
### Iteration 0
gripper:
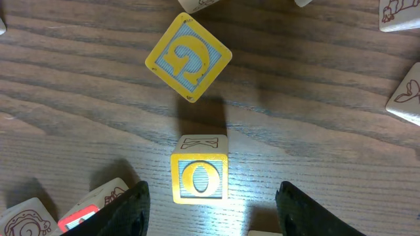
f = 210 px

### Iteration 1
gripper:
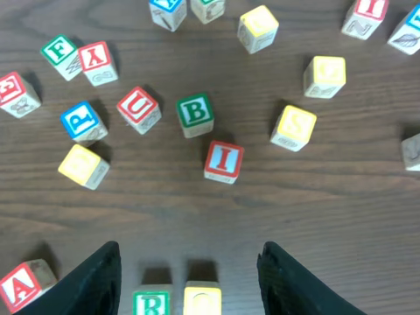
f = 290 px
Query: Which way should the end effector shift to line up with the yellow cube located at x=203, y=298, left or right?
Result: right
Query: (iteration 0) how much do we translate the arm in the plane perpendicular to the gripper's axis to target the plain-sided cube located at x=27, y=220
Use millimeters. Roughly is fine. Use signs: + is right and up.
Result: (-124, -53)
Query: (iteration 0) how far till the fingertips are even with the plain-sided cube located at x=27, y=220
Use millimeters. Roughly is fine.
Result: 27
